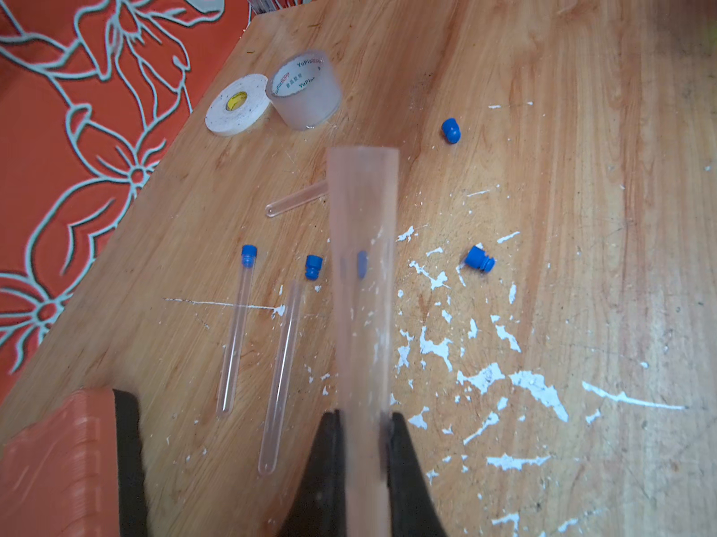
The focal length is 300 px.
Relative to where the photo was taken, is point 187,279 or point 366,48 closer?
point 187,279

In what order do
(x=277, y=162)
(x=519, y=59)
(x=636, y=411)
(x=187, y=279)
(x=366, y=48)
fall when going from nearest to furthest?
(x=636, y=411)
(x=519, y=59)
(x=187, y=279)
(x=277, y=162)
(x=366, y=48)

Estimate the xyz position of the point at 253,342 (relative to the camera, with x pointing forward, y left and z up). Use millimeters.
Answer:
(301, 101, -67)

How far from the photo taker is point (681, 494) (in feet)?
0.515

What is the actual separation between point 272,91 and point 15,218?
378mm

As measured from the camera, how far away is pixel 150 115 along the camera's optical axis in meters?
0.537

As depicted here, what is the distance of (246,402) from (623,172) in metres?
0.368

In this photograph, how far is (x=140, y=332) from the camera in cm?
36.9

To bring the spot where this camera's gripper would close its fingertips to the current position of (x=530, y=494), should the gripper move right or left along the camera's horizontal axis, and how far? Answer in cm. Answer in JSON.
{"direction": "right", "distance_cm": 10.0}

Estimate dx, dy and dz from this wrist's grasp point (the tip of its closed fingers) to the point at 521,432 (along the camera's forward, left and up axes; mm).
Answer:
(97, -102, -52)

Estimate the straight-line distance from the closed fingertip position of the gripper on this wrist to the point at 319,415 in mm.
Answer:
168

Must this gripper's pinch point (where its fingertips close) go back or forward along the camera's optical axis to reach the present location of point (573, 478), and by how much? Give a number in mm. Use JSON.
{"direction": "forward", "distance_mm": 79}

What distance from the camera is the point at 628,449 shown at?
6.76 inches

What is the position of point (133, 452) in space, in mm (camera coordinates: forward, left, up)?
(288, 204, -157)

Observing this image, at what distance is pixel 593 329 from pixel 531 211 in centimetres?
9.8

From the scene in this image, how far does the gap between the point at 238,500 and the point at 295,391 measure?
8.5 cm

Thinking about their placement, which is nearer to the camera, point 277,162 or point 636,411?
point 636,411

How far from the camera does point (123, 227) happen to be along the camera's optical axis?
0.482 meters

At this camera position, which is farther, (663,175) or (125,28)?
(125,28)

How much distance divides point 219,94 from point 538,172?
0.523 metres

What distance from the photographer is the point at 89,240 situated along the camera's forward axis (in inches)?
19.33

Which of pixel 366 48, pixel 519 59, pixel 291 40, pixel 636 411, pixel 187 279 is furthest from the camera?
pixel 291 40

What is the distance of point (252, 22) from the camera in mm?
636

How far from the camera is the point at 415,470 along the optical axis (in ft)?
0.239

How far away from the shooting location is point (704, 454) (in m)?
0.159

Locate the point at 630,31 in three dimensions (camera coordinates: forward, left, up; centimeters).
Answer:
(28.2, -27.2, 22.3)

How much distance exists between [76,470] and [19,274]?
33.6 centimetres
